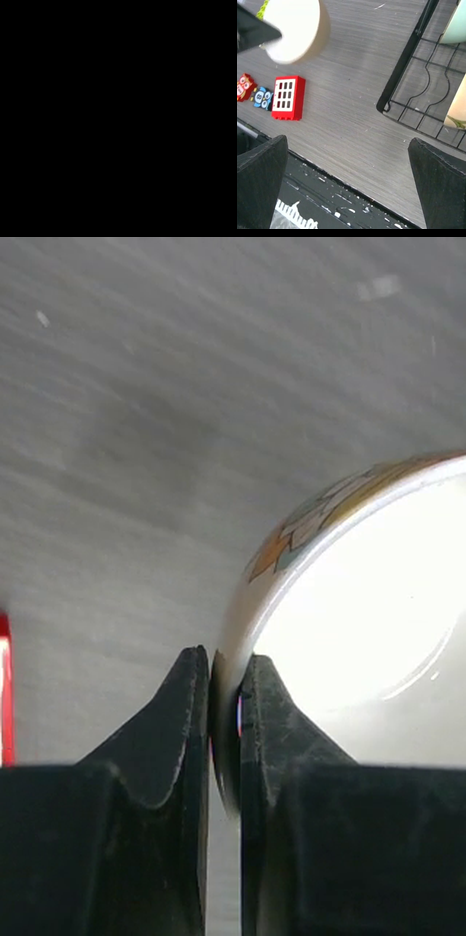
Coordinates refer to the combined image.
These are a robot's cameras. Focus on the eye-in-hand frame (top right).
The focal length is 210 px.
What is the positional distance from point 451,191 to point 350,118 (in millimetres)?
354

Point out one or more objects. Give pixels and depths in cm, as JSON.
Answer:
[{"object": "cream bowl", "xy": [295, 28], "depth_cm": 31.5}, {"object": "dish rack", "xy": [405, 53], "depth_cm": 35.0}]

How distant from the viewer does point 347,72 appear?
0.456 metres

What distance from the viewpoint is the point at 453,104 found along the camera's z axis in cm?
26.3

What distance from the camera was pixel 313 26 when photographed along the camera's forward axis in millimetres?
290

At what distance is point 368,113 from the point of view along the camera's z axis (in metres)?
0.424

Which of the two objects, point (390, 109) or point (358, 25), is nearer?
point (390, 109)

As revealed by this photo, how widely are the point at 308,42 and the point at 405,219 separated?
341 millimetres

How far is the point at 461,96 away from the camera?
25.4cm

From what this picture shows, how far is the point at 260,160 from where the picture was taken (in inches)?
4.09

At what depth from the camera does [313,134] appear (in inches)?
18.31

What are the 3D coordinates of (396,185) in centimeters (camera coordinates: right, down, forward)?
(8.3, 13.3, 38.3)

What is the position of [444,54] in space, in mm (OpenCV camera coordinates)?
(174, -112, 384)

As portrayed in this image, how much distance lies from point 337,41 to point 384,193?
343 mm

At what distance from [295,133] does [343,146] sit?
0.125 metres

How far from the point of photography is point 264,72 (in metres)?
0.548

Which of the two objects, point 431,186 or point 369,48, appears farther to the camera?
point 369,48

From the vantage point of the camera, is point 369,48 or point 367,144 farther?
point 369,48
